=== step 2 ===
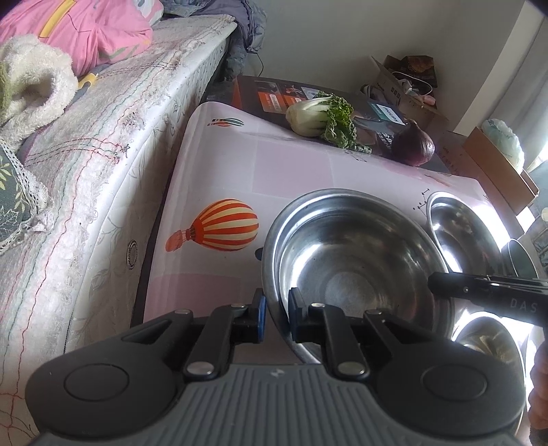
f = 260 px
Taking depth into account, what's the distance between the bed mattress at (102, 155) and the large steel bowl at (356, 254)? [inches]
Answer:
Best guess: 10.2 inches.
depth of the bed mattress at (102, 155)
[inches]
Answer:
I'd estimate 8.1 inches.
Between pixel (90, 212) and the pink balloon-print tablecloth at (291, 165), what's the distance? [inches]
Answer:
About 9.4 inches.
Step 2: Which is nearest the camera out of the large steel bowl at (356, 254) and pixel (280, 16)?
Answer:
The large steel bowl at (356, 254) is closer to the camera.
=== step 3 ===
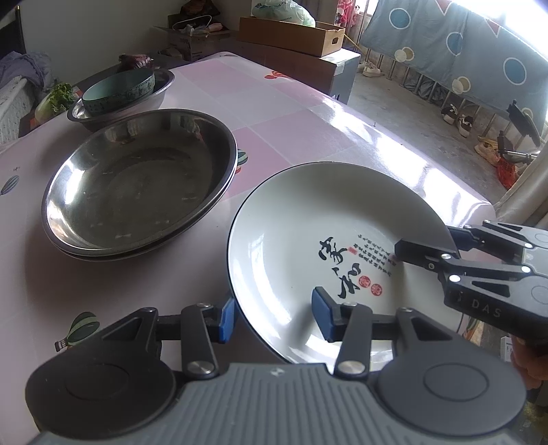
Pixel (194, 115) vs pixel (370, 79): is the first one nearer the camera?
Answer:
yep
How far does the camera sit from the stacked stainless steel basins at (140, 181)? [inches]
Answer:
About 9.0 inches from the camera.
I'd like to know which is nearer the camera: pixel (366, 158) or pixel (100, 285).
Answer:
Pixel (100, 285) sits closer.
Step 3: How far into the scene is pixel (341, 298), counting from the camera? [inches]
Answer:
The camera is 6.8 inches from pixel (341, 298).
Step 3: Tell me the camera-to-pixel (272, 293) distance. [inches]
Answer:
Close to 6.3 inches.
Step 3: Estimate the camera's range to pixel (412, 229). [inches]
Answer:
Approximately 7.7 inches.
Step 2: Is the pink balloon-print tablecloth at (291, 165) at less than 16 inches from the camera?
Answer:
yep
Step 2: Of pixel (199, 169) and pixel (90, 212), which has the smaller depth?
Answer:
Pixel (90, 212).
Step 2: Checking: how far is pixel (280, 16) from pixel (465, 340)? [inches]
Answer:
I get 67.1 inches.
